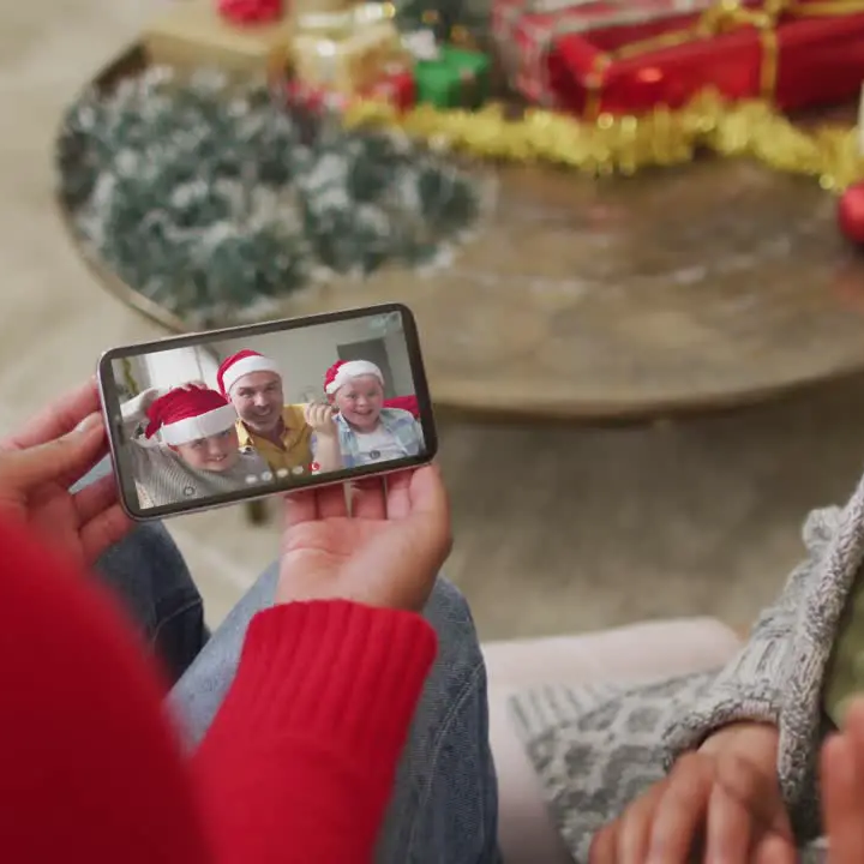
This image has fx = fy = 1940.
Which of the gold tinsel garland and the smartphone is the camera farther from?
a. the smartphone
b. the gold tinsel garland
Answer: b.
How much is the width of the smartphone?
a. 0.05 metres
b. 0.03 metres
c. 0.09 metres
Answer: c.
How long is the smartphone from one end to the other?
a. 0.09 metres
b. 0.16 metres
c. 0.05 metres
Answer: b.
